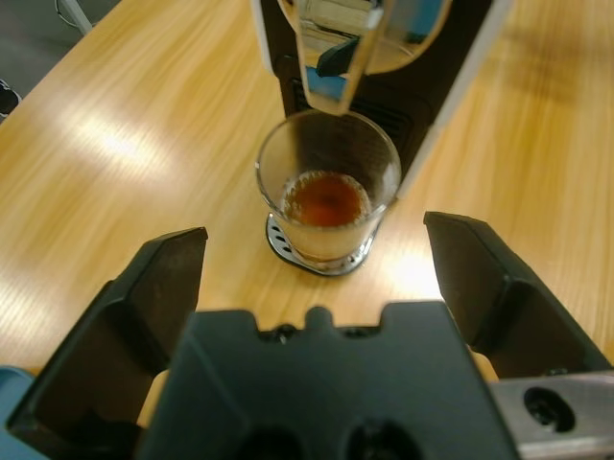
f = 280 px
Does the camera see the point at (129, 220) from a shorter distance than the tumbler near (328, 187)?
no
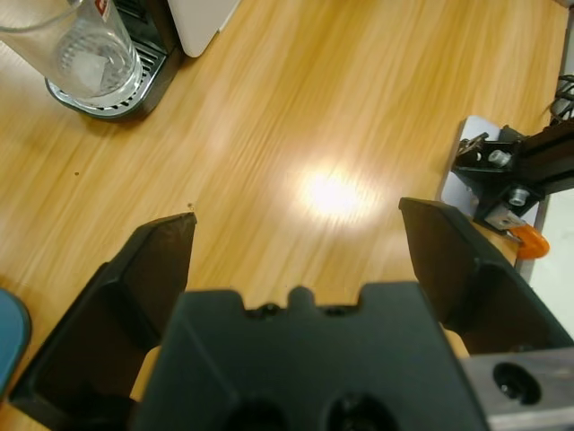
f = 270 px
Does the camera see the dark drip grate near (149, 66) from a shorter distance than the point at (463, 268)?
no
